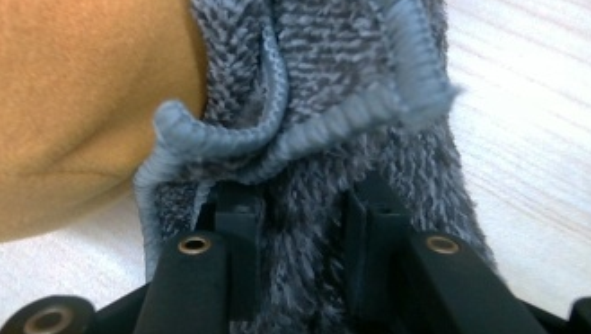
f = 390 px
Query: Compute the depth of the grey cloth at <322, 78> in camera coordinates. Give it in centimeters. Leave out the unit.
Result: 8.4
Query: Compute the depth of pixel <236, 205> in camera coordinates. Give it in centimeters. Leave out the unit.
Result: 7.6
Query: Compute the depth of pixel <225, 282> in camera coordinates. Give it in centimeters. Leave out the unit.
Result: 6.0
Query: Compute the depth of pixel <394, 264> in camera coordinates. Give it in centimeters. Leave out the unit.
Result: 7.7
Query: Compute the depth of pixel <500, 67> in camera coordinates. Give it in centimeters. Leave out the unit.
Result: 13.7
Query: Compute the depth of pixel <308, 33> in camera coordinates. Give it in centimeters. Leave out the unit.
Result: 8.4
